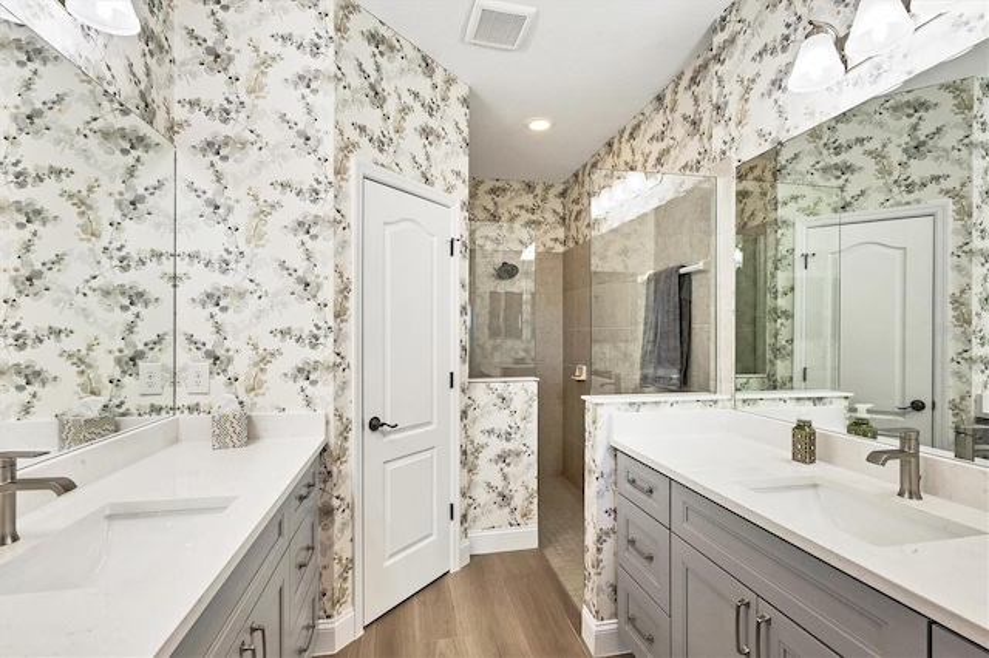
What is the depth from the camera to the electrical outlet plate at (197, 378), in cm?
186.0
